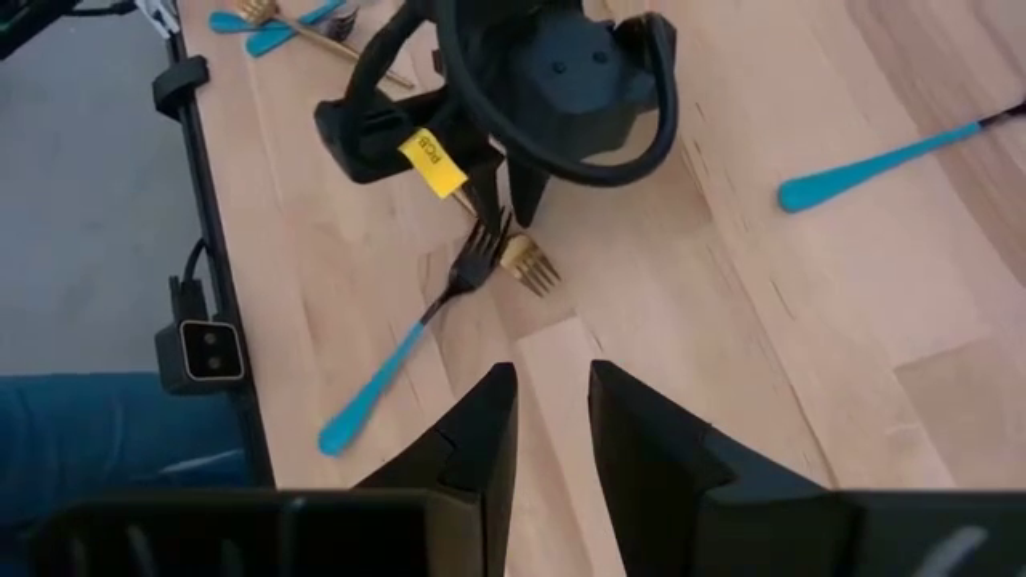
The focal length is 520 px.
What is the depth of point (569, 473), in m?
0.30
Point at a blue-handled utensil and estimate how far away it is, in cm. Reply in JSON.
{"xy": [475, 263], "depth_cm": 33.3}
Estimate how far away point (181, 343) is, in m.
0.34
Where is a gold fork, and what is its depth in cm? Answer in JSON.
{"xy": [525, 262], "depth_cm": 32.7}
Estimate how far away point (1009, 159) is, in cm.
25.7
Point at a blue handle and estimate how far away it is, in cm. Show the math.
Pixel: (340, 431)
Endpoints: (323, 450), (409, 353)
Apparent size = √((409 − 323)² + (450 − 353)²) = 130 px
True size ≈ 9.0 cm
Distance = focal length × true size / apparent size = 520 × 9.0 / 130 = 36.0 cm
